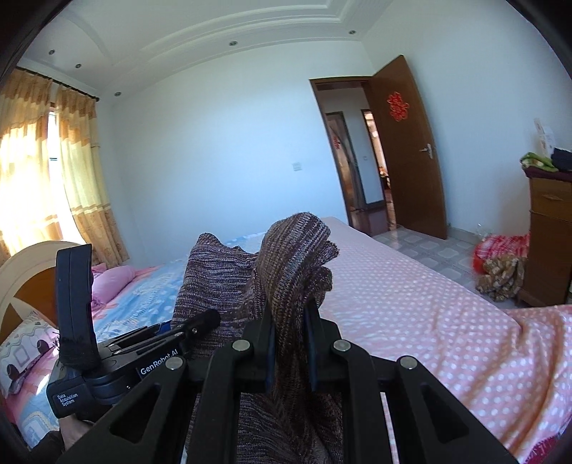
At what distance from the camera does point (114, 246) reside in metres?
1.616

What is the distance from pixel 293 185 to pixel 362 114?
2.745 metres

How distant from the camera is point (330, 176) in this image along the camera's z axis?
93.50 inches

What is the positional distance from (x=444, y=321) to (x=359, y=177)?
4.073 m

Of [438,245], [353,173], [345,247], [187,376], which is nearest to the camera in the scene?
[187,376]

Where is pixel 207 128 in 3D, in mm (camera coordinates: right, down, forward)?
(-909, -1326, 2104)

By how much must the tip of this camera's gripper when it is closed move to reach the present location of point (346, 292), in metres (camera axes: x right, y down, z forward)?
(0.147, 0.083, 0.414)

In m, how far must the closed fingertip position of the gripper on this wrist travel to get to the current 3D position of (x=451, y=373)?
0.297

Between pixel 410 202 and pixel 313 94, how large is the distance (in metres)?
1.738

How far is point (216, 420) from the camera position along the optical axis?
4.2 cm

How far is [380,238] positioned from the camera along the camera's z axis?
262.4cm

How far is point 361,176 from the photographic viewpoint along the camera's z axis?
397.8 centimetres

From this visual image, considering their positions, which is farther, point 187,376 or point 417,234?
point 417,234

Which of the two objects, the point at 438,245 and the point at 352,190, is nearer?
the point at 438,245

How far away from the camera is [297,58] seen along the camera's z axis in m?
1.969

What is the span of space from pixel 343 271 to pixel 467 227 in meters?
1.842

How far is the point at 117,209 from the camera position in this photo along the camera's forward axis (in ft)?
6.025

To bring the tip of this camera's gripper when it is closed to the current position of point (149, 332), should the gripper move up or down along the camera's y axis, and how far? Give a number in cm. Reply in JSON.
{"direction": "down", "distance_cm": 5.5}

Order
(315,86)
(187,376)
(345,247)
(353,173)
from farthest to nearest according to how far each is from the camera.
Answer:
(353,173) > (315,86) > (345,247) > (187,376)

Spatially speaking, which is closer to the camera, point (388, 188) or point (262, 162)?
point (262, 162)

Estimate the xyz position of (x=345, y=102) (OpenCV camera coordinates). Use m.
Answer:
(1.112, -2.821, 3.544)

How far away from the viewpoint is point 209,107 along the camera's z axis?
203.9cm

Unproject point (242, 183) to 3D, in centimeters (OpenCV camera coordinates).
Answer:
(-50.7, -68.0, 230.5)

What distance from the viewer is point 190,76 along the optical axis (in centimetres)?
188.3

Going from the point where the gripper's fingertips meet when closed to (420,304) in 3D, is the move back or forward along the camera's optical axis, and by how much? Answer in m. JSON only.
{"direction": "forward", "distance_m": 0.263}

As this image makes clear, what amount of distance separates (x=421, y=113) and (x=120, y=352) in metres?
2.492

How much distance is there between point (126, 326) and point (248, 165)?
6.675 ft
